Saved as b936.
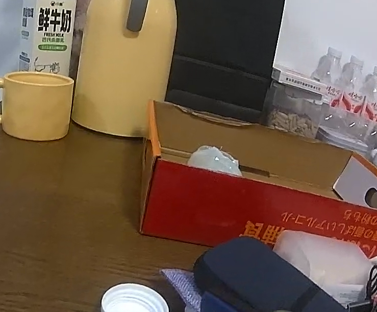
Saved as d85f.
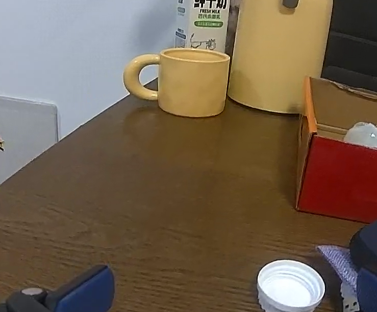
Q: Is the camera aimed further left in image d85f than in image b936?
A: yes
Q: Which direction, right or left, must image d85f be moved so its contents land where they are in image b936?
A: left
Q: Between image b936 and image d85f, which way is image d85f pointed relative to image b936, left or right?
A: left
